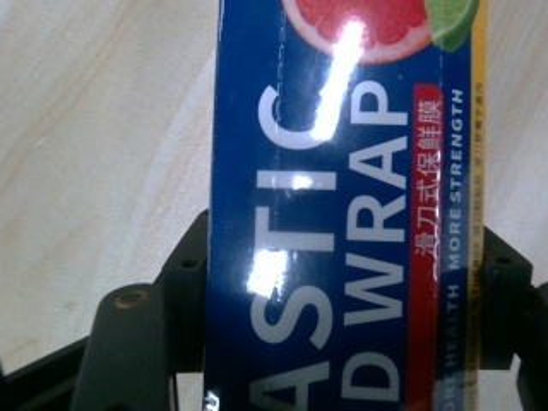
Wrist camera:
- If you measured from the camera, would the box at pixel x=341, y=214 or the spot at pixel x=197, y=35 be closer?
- the box at pixel x=341, y=214
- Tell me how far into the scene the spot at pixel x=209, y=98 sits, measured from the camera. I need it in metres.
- approximately 0.118 metres
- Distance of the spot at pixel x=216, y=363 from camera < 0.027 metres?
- no
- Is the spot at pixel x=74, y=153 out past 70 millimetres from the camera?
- yes
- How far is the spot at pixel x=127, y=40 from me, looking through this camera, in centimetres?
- approximately 11.8 centimetres
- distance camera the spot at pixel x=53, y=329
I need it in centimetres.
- approximately 11.6 centimetres
